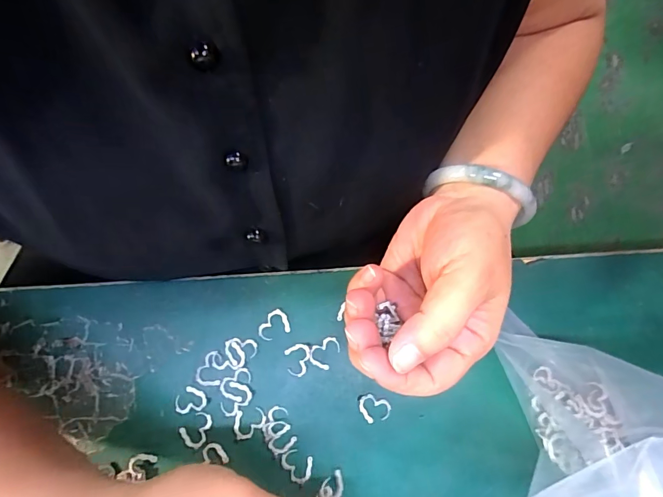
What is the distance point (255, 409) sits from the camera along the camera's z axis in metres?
0.24

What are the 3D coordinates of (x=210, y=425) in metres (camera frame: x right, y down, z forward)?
(-0.070, 0.104, 0.239)

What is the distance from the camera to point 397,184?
21.7 centimetres

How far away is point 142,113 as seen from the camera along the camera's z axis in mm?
168

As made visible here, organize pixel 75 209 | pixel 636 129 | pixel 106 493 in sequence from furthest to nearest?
1. pixel 636 129
2. pixel 75 209
3. pixel 106 493

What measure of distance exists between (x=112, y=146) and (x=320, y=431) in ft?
0.60

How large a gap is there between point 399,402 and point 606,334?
13.1cm

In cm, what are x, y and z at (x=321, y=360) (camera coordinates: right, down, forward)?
(-0.6, 6.8, 24.0)

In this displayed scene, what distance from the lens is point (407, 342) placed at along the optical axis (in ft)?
0.57

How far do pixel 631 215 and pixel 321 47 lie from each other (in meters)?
1.11

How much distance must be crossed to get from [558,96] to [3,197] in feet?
1.04

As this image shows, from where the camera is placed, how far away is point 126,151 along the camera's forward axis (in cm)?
17.9

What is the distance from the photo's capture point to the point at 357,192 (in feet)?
0.69

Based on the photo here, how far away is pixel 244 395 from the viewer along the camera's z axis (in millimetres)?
240

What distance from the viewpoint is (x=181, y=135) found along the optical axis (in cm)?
17.5

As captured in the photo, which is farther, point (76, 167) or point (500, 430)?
point (500, 430)

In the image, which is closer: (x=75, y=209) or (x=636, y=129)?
(x=75, y=209)

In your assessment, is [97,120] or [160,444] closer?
[97,120]

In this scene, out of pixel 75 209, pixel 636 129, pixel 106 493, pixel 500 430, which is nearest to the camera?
pixel 106 493

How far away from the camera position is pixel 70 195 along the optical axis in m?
0.19

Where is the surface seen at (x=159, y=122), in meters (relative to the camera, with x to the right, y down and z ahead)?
(-0.071, -0.052, 0.171)

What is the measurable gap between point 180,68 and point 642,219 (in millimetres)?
1163

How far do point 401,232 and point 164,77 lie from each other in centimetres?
13.6
